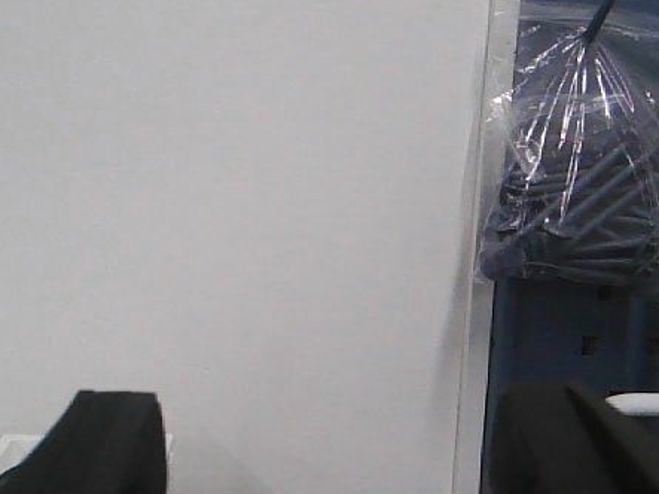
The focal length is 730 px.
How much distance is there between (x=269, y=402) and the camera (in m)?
0.76

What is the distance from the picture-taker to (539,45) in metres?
0.68

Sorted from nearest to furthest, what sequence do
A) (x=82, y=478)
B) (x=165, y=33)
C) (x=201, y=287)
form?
1. (x=82, y=478)
2. (x=165, y=33)
3. (x=201, y=287)

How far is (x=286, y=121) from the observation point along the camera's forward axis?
2.332 feet

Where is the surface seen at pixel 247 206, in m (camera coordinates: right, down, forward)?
(-0.079, -0.040, 0.724)

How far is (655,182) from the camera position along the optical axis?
660 mm

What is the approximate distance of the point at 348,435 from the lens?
0.77 meters

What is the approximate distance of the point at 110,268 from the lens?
727mm

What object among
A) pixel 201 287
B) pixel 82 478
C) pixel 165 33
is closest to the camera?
pixel 82 478

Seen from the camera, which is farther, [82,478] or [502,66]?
[502,66]

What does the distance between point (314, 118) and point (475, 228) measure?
0.628ft

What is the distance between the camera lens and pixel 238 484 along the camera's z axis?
0.78 m

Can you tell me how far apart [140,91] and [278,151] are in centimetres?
14.0

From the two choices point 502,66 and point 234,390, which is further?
point 234,390

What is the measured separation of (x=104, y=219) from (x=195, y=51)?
18.3 cm

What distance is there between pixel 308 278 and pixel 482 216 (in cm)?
18.2

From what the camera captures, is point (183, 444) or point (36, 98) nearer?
point (36, 98)

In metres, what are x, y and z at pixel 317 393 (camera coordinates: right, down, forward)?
(-0.012, 0.151, 0.763)

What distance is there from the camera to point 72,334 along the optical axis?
0.74 meters

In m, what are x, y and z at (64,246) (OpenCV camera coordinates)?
(-0.256, 0.000, 0.721)

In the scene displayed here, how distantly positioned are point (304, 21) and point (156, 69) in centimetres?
14.5

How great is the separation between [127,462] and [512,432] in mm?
51

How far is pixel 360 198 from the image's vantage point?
28.69 inches
